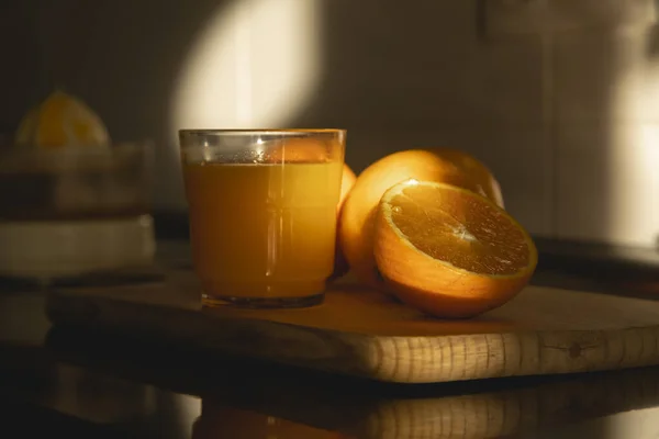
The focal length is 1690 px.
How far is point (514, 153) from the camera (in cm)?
123.1
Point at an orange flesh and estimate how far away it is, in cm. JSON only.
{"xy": [460, 229], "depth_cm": 81.1}
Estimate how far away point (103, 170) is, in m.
1.141
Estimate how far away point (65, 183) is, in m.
1.125
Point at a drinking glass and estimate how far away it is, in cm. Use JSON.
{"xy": [263, 213], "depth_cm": 83.8}
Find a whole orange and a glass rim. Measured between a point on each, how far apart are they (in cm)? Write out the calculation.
Whole orange: at (395, 175), depth ≈ 86.0 cm
Glass rim: at (263, 131), depth ≈ 83.1 cm
Difference across the image ≈ 7.0 cm
Depth difference = 86.0 − 83.1 = 2.9 cm
Straight-line distance = √(difference across the image² + depth difference²) = √(7.0² + 2.9²) = 7.6 cm
